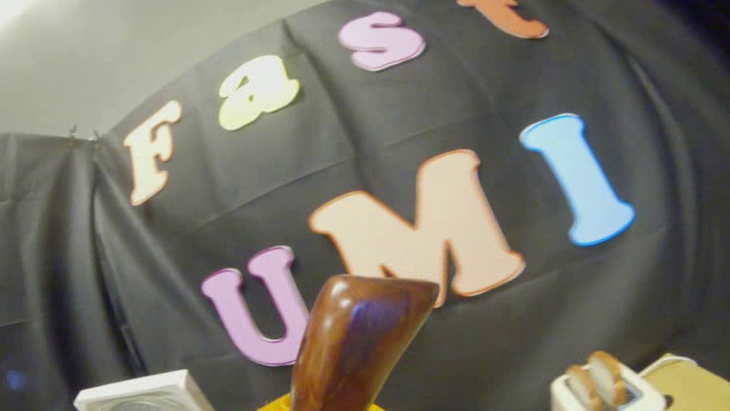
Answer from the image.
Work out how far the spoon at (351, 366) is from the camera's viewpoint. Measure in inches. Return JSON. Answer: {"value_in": 2.5}
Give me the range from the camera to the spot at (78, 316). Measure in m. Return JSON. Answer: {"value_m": 0.529}
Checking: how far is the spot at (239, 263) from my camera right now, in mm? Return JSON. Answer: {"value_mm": 682}
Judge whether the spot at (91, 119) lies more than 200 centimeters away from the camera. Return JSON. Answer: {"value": false}
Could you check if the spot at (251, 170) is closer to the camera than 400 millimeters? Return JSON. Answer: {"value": false}
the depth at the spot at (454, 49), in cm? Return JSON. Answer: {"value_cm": 73.6}
